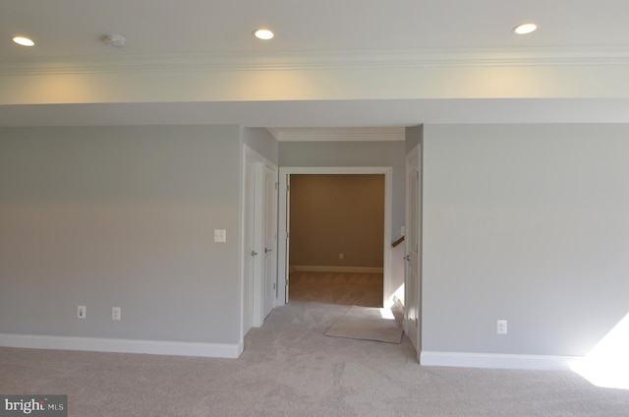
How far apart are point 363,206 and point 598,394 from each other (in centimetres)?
562

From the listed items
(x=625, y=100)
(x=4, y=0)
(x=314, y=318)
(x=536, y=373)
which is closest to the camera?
(x=4, y=0)

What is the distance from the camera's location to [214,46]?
254 cm

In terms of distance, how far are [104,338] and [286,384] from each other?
187 cm

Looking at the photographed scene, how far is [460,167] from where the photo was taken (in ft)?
10.8

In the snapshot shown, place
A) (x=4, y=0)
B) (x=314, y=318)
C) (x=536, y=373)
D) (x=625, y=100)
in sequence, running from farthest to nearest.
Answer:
1. (x=314, y=318)
2. (x=536, y=373)
3. (x=625, y=100)
4. (x=4, y=0)

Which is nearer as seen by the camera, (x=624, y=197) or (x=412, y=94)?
(x=412, y=94)

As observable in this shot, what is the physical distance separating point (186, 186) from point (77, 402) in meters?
1.83

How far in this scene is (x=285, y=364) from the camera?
3.29 meters

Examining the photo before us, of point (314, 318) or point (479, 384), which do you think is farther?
point (314, 318)

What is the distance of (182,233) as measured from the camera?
350cm

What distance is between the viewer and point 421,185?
3340 mm

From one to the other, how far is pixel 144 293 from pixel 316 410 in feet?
6.43

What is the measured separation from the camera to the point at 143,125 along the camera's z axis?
3502 millimetres

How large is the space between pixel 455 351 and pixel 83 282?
11.4 feet

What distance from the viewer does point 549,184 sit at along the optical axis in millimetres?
3240

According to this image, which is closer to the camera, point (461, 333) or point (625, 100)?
point (625, 100)

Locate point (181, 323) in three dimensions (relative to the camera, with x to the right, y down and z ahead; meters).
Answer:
(-1.23, 1.06, 3.50)

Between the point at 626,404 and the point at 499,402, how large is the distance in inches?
34.2

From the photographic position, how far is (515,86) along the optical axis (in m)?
2.58

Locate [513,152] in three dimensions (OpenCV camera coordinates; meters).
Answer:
(1.71, -0.48, 3.26)

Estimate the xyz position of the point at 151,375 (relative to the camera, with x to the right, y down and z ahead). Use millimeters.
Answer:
(-1312, 1344, 3059)

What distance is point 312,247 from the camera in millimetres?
8266
